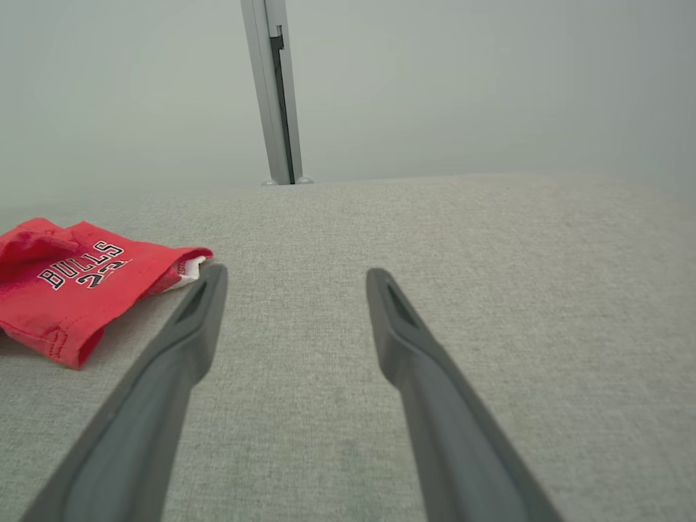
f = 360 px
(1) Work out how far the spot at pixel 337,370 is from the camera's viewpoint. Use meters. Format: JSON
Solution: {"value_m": 0.186}
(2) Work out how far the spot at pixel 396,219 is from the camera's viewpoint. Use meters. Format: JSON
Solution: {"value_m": 0.310}
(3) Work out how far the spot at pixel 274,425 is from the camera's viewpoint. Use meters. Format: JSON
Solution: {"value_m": 0.163}
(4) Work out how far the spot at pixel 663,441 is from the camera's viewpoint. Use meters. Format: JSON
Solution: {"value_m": 0.162}
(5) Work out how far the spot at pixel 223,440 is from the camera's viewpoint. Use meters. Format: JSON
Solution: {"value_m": 0.157}
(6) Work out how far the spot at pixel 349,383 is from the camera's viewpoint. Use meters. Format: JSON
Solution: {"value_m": 0.181}
